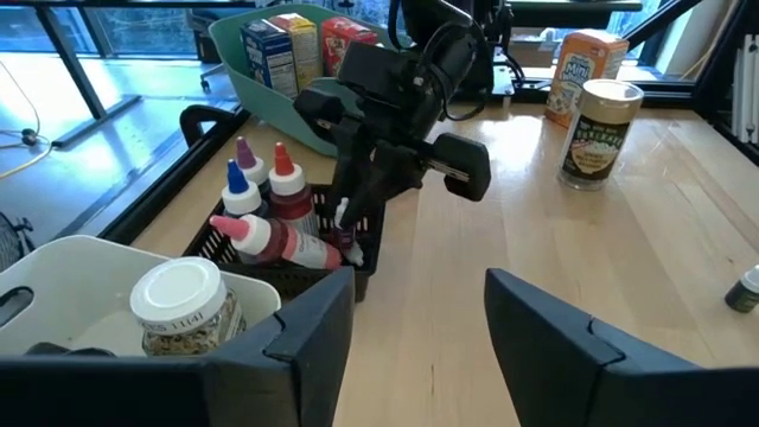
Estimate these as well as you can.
- finger alignment to the white-lidded jar located at <179, 307>: Left 110 millimeters and down 50 millimeters
- lens-to-white-lidded jar located at <179, 307> distance: 187 millimeters
